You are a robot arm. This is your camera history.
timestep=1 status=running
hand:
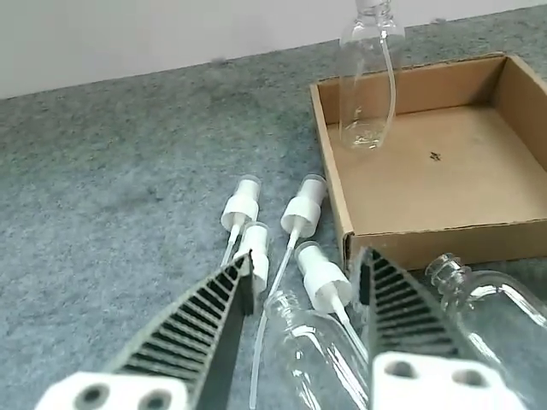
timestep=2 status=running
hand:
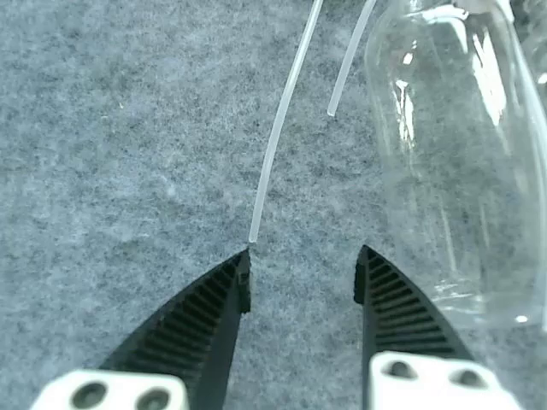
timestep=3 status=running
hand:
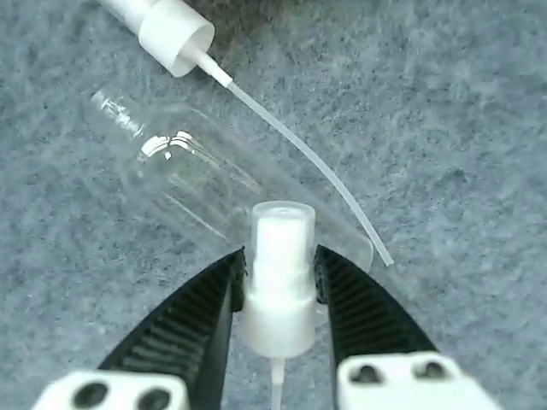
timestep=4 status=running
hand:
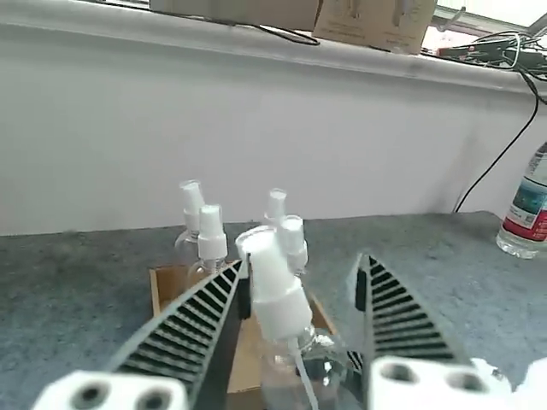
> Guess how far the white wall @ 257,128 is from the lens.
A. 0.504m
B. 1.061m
A.
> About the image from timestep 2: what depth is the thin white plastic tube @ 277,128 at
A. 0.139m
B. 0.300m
A.
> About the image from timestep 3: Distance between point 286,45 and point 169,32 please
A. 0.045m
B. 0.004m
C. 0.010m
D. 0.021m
A.
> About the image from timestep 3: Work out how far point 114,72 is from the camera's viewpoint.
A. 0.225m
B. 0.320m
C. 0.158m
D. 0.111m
C.
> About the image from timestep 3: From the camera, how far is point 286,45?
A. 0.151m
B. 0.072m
A.
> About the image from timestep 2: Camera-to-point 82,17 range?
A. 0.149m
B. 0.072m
A.
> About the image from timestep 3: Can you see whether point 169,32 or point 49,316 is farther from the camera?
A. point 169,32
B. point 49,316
B.
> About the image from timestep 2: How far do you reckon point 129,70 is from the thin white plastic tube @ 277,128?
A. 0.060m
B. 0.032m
A.
